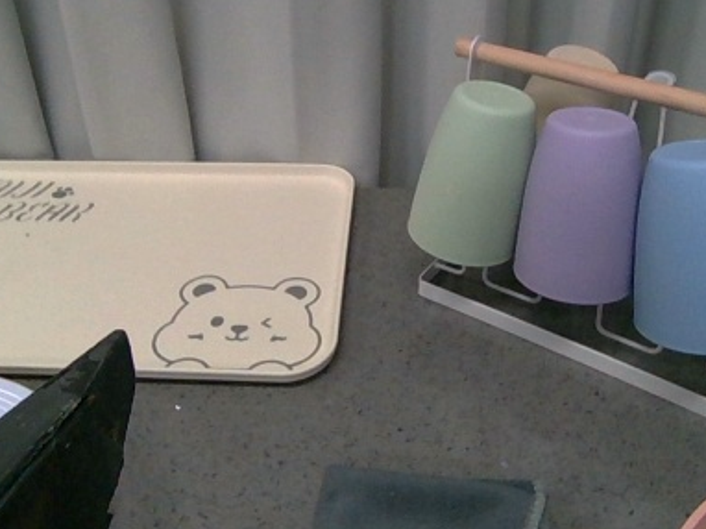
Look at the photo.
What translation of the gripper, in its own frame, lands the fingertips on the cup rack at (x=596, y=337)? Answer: Right 0.148 meters; down 0.265 meters; forward 0.299 meters.
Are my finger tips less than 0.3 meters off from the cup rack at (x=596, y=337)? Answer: No.
